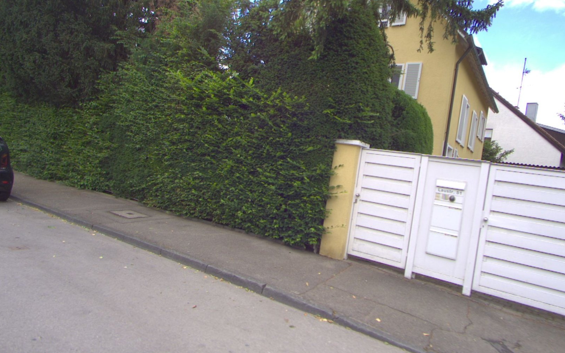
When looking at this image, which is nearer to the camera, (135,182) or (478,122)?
(135,182)

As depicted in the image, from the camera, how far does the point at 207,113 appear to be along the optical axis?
746 centimetres

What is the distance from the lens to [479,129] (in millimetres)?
17963

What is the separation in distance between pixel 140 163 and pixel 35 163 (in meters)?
5.59

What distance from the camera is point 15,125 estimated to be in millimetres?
12930

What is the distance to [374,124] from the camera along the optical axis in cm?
646

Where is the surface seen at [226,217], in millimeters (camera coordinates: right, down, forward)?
(-1151, 817, 7261)

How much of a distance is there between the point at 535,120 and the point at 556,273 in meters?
31.1

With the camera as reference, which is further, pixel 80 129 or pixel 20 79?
pixel 20 79

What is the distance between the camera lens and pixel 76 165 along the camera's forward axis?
1072cm

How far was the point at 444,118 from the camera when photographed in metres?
11.9

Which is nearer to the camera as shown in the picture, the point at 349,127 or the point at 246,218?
the point at 349,127

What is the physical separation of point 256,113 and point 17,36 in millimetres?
8594

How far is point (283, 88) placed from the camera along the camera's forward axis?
21.0ft

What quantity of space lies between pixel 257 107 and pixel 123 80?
17.5 ft

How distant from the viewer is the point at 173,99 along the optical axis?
8.19 meters

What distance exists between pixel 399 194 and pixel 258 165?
8.87ft

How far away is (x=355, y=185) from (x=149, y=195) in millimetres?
5338

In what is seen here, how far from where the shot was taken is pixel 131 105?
9.19m

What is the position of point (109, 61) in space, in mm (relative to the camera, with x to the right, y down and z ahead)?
(-4796, -3078, 9874)

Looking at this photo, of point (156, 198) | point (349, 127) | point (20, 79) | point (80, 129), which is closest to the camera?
point (349, 127)

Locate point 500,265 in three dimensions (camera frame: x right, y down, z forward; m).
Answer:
(3.11, 1.22, 4.76)

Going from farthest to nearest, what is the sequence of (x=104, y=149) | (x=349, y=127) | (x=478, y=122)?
(x=478, y=122), (x=104, y=149), (x=349, y=127)
